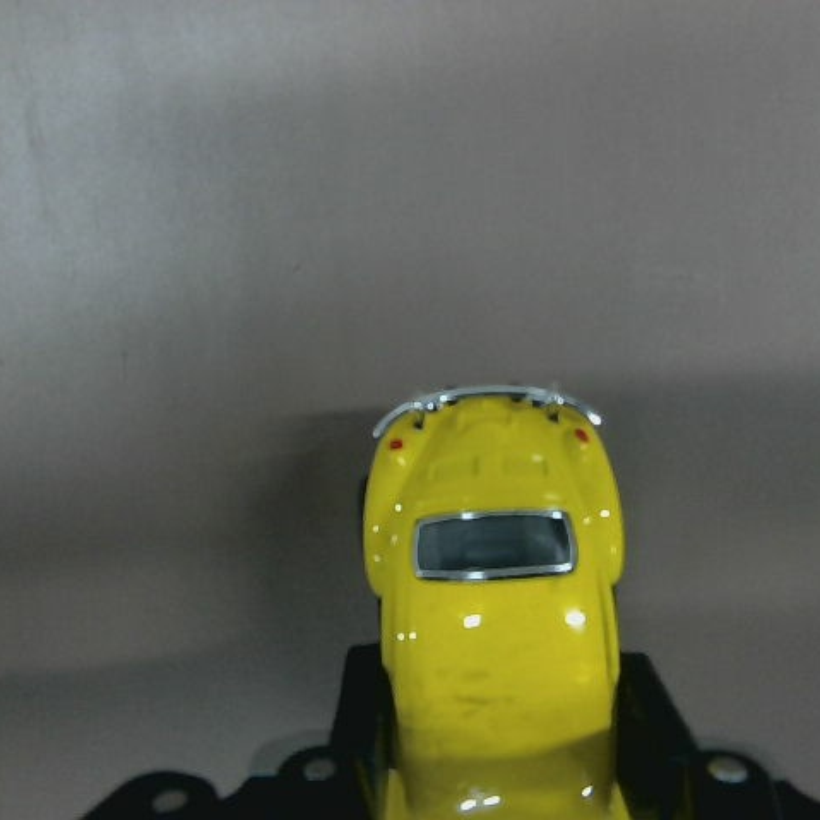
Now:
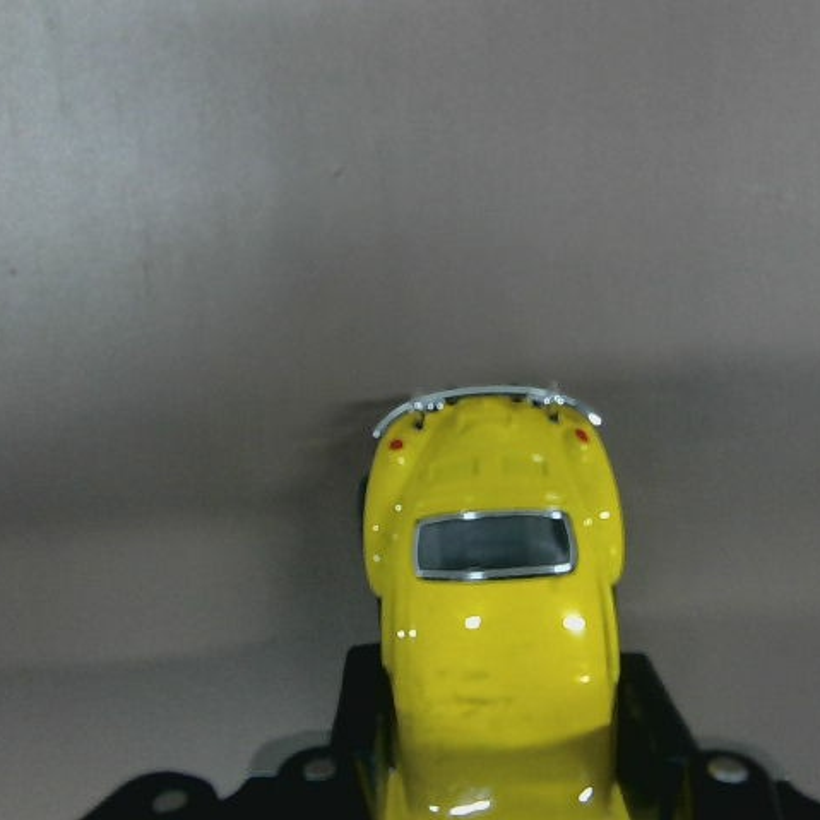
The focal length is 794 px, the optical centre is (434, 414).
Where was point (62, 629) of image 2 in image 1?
[50, 685]
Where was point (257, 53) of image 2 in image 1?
[219, 166]
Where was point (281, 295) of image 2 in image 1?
[246, 375]
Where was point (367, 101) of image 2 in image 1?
[317, 205]
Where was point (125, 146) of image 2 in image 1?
[102, 248]
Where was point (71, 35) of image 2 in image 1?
[51, 152]
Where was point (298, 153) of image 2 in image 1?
[258, 251]
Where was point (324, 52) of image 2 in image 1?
[278, 163]
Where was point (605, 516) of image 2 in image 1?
moved
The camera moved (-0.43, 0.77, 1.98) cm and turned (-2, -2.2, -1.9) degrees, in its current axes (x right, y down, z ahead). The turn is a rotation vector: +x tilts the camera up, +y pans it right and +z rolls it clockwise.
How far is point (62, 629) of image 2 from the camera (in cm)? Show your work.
Same point in image 1: (50, 685)
Lens distortion: small
With the camera's turn undone = (50, 685) rotated by (2, 2.2, 1.9) degrees = (83, 638)
Parallax in x = 83 − 62 = 21 px
Pixels from centre = 83 − 434 = -351 px
Depth = (focal length × move right − pixels from centre × move ahead) ÷ parallax = (794 × (-0.43) − (-351) × 1.98) ÷ 21 = (-341.42 − (-694.98)) ÷ 21 = 353.56 ÷ 21 = 16.8 cm
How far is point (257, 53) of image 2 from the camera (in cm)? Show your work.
Same point in image 1: (219, 166)
Lens distortion: small
With the camera's turn undone = (219, 166) rotated by (2, 2.2, 1.9) degrees = (258, 131)
Parallax in y = 131 − 53 = 78 px
Pixels from centre = 131 − 414 = -283 px
Depth = (focal length × move down − pixels from centre × move ahead) ÷ parallax = (794 × 0.77 − (-283) × 1.98) ÷ 78 = (611.38 − (-560.34)) ÷ 78 = 1171.72 ÷ 78 = 15.0 cm
